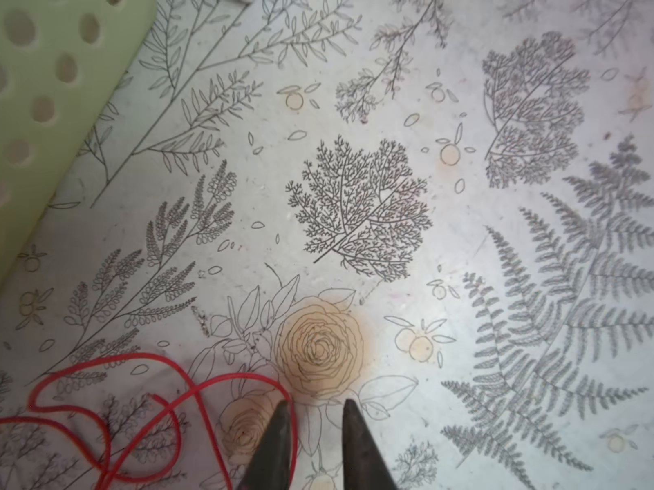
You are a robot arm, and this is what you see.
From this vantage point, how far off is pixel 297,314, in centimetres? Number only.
11.5

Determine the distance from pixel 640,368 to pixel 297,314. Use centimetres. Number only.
16.0

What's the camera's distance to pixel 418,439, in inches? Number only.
4.6

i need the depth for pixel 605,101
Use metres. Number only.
0.136

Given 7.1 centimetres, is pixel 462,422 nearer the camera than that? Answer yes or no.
No.

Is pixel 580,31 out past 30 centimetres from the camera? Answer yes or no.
No.

